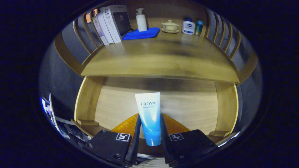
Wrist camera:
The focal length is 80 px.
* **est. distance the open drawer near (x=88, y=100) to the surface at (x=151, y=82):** 25.6 centimetres
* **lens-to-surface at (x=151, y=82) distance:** 27.6 centimetres
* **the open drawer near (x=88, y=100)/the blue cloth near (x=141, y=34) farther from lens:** the blue cloth
